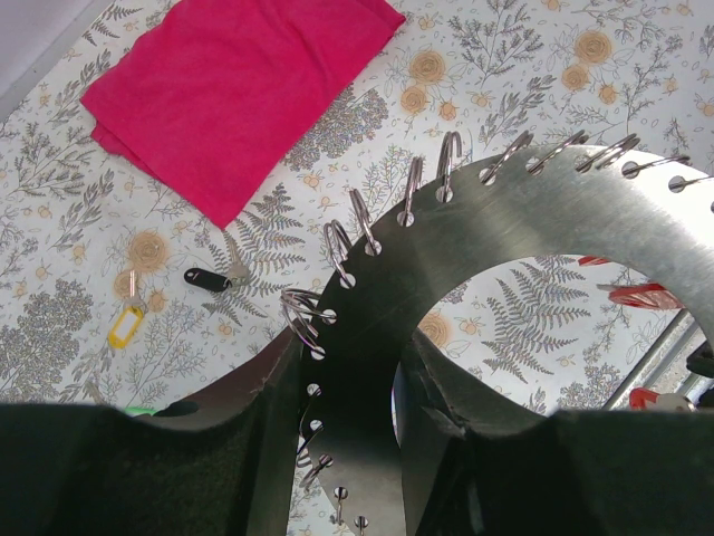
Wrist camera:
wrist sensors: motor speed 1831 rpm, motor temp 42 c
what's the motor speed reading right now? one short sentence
the motor speed is reading 1831 rpm.

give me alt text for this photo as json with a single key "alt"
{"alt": "a gripper's dark jaws around a curved metal piece with wire rings, above a floral surface with a pink cloth and tagged keys"}

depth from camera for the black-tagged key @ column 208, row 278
Roughly 45.3 cm.

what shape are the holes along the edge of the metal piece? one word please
round

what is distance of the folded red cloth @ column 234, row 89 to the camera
Roughly 46.3 cm.

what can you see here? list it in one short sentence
there's a folded pink cloth, two tagged keys, a curved metal piece with rings through its holes, and some red-handled things at the right, all on a floral surface.

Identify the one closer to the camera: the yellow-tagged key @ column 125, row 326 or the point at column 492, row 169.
The point at column 492, row 169.

